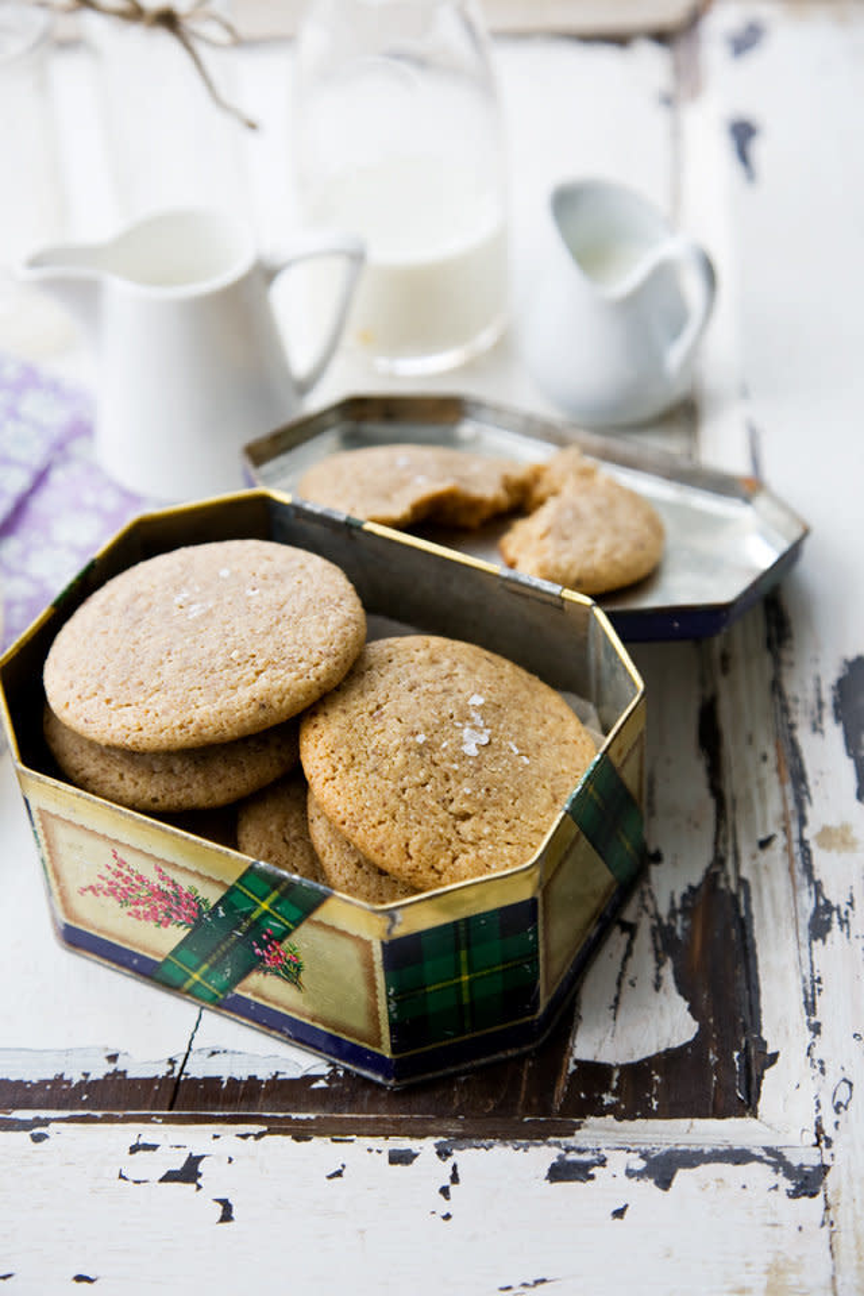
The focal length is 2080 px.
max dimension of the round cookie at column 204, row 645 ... 3.3 inches
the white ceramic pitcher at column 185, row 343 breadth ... 3.6 inches
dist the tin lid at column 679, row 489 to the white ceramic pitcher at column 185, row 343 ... 6.4 inches
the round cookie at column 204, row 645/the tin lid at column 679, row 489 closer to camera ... the round cookie
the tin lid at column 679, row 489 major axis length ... 6.5 inches
